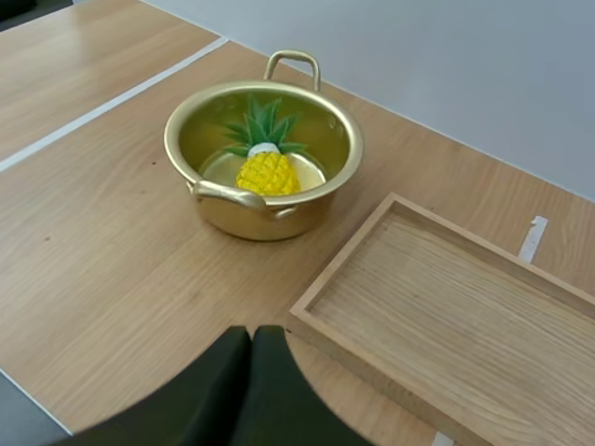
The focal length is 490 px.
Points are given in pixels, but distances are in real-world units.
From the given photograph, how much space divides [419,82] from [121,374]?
40.9 cm

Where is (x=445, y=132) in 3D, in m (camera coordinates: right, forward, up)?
(0.168, 0.543, 0.103)

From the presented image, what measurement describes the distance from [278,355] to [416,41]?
468 millimetres

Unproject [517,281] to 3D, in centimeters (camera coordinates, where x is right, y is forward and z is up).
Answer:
(18.5, 40.2, -4.9)

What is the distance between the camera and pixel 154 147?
1.626ft

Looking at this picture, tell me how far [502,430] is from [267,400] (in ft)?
0.976

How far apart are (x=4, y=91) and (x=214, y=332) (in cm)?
39.3

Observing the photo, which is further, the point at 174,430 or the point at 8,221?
the point at 8,221

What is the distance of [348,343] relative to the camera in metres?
0.338

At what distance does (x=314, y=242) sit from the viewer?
0.425 meters

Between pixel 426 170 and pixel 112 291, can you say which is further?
pixel 426 170

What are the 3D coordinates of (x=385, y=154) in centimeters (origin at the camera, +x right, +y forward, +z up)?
(9.5, 51.5, 7.3)

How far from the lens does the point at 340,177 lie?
0.377 meters

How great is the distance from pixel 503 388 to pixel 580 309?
10.5 centimetres

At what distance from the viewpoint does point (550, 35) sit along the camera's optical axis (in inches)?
16.45

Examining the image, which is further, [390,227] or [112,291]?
[390,227]

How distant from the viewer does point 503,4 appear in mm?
425

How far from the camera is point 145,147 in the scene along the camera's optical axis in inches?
19.47

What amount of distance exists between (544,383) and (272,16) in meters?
0.488

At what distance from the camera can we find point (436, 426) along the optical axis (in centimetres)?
32.2

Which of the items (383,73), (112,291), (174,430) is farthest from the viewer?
(383,73)

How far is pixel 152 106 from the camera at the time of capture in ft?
1.775

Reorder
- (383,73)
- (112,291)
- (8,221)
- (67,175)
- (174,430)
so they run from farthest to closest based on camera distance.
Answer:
(383,73) > (67,175) > (8,221) > (112,291) > (174,430)
